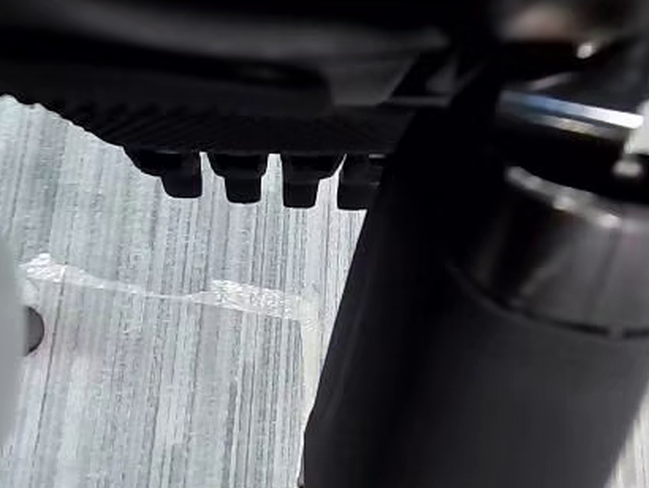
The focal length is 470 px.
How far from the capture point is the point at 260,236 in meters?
0.701

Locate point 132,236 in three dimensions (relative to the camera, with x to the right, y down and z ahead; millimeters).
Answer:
(-251, -9, 594)

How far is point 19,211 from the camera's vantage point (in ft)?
1.714

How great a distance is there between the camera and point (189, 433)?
0.597 meters

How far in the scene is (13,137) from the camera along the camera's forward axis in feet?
1.740

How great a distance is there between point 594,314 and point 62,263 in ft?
1.974

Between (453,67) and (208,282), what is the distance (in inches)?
24.67

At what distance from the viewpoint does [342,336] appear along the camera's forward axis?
6.5 cm

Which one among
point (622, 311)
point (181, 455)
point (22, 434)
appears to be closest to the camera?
point (622, 311)

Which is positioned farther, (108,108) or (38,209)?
(38,209)

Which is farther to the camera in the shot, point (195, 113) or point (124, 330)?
point (124, 330)

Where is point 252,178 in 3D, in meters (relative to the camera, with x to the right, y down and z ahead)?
(-0.027, -0.024, 0.173)

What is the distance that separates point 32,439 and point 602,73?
0.617m

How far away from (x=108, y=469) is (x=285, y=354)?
27.9 cm

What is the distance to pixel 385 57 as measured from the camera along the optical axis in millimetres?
47

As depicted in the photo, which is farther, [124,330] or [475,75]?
[124,330]

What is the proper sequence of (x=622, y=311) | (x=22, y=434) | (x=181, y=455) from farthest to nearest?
(x=181, y=455), (x=22, y=434), (x=622, y=311)

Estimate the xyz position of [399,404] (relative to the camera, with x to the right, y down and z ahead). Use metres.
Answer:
(0.008, 0.018, 0.053)

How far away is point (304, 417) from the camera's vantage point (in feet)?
2.300

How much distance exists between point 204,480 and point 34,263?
0.351 m

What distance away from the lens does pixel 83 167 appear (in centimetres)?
57.2

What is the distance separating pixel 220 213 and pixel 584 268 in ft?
2.140

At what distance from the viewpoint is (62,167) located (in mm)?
558
